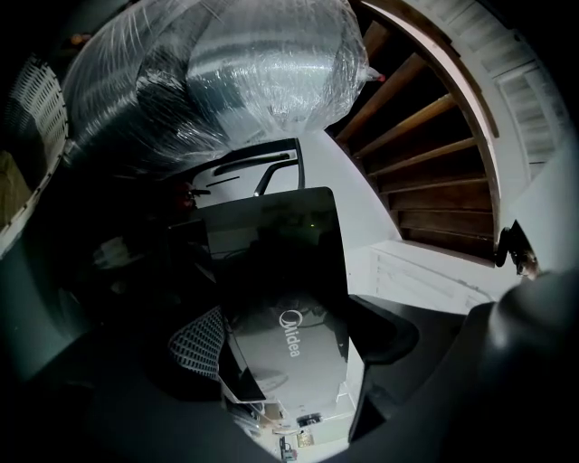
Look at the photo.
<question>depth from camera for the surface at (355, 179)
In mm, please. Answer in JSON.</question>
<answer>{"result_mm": 1453}</answer>
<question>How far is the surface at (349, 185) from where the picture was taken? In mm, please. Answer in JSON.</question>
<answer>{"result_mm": 1468}</answer>
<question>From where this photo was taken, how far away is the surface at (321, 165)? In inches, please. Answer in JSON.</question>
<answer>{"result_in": 55.8}</answer>
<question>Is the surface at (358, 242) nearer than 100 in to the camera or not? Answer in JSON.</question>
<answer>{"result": true}</answer>
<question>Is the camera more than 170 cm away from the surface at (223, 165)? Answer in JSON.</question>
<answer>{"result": false}</answer>
